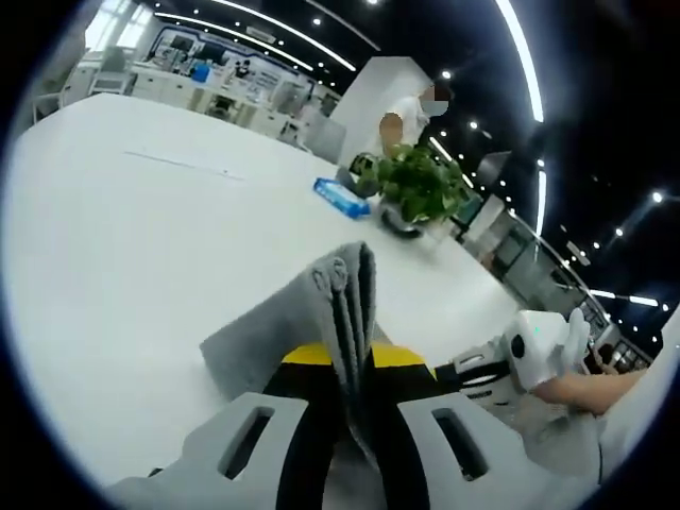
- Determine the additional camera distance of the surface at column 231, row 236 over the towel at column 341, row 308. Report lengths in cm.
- 18.6 cm
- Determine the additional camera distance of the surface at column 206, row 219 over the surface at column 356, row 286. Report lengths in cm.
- 17.4 cm
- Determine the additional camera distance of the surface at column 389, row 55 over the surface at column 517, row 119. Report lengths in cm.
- 50.0 cm
